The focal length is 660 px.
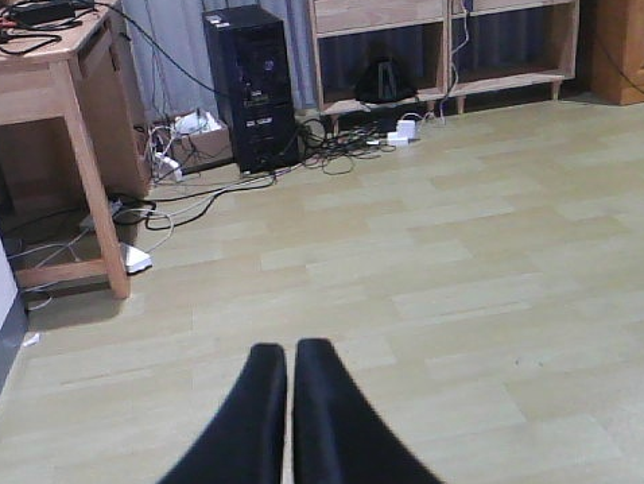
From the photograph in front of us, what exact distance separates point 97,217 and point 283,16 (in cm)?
172.8

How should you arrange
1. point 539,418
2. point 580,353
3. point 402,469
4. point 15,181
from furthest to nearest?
point 15,181
point 580,353
point 539,418
point 402,469

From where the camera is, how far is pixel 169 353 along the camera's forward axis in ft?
5.490

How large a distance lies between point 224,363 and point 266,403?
1.567 m

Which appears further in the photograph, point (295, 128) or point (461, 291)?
point (295, 128)

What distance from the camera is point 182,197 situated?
2565 millimetres

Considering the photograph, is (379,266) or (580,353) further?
(379,266)

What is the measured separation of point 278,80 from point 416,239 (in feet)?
2.969

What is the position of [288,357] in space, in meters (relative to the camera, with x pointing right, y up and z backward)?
(-0.073, -0.254, -1.468)

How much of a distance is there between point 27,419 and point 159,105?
2032mm

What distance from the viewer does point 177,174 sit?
2.722 metres

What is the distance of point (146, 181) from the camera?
261.8cm

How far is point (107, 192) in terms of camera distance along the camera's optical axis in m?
2.548

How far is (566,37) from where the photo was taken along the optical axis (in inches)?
121.68

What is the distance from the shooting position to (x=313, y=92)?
3247 millimetres

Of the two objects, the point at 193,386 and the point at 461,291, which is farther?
the point at 461,291

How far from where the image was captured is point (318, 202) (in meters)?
2.406

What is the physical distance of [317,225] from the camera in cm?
223.6

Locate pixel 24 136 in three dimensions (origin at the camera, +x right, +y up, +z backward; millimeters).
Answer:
(-1094, 387, -2415)

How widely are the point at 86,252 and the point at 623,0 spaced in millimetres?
2373

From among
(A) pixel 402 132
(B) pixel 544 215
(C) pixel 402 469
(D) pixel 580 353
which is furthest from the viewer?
(A) pixel 402 132

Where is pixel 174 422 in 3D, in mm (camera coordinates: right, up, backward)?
(-320, -391, -1450)

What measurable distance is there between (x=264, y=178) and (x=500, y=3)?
126.4 cm
